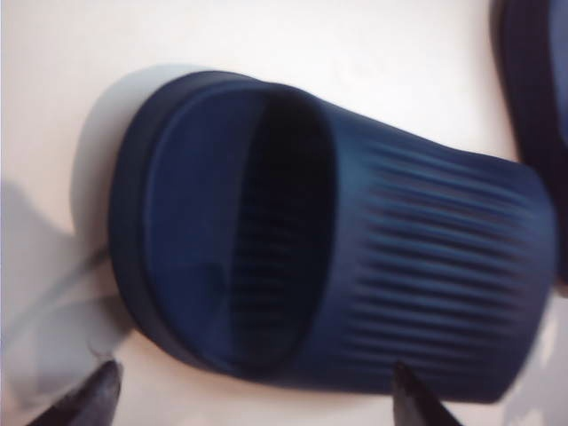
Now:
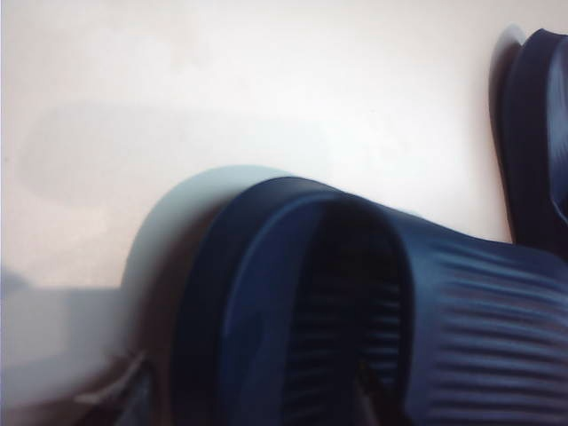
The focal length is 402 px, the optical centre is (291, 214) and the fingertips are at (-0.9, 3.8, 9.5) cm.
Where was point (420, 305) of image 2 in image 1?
[345, 199]
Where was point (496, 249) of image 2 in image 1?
[452, 157]
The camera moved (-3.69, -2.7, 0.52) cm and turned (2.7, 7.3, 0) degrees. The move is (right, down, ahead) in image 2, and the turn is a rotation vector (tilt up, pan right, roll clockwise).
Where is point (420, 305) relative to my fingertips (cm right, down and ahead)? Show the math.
In image 1: (345, 199)
Lens distortion: small
Corrected for the turn = (345, 199) rotated by (-2.7, -7.3, 0) degrees = (293, 218)
Shift in x = 293 − 420 = -127 px
Pixels from centre = 293 − 291 = 2 px
Depth = (focal length × move right − pixels from centre × move ahead) / shift = (402 × (-3.69) − 2 × 0.52) / (-127) = (-1483.38 − 1.04) / (-127) = -1484.42 / (-127) = 11.7 cm
Right of the camera = (x − centre x) × depth / focal length = (420 − 291) × 11.7 / 402 = 3.8 cm
Down from the camera = (y − centre y) × depth / focal length = (305 − 214) × 11.7 / 402 = 2.6 cm
From the fingertips = (right, down, depth) − fingertips = (3.8, 2.6, 11.7) − (-0.9, 3.8, 9.5) = (4.7, -1.2, 2.2) cm
Is that point where the fingertips would close? no
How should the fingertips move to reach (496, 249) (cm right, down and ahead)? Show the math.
In image 1: (452, 157)
Lens distortion: small
Corrected for the turn = (452, 157) rotated by (-2.7, -7.3, 0) degrees = (394, 178)
Shift in x = 394 − 496 = -102 px
Pixels from centre = 394 − 291 = 103 px
Depth = (focal length × move right − pixels from centre × move ahead) / shift = (402 × (-3.69) − 103 × 0.52) / (-102) = (-1483.38 − 53.56) / (-102) = -1536.94 / (-102) = 15.1 cm
Right of the camera = (x − centre x) × depth / focal length = (496 − 291) × 15.1 / 402 = 7.7 cm
Down from the camera = (y − centre y) × depth / focal length = (249 − 214) × 15.1 / 402 = 1.3 cm
From the fingertips = (right, down, depth) − fingertips = (7.7, 1.3, 15.1) − (-0.9, 3.8, 9.5) = (8.6, -2.5, 5.6) cm
Is that point where the fingertips would close? no
